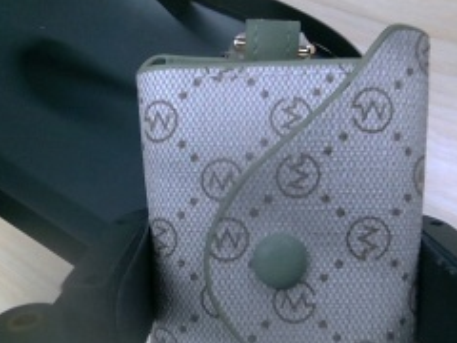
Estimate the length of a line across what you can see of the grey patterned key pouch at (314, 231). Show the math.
Actual span ~ 5.3 cm
Edges: (153, 231), (419, 231)
Span in the image = 419 - 153 = 266 px
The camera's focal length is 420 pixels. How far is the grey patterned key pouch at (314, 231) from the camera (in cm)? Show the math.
Depth = focal length * actual span / span in the image = 420 * 5.3 / 266 = 8.4 cm
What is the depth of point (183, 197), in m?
0.081
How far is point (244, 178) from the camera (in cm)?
7.8
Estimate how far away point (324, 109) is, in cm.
7.5
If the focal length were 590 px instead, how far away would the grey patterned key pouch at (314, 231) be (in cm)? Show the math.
Depth = focal length * actual span / span in the image = 590 * 5.3 / 266 = 11.8 cm
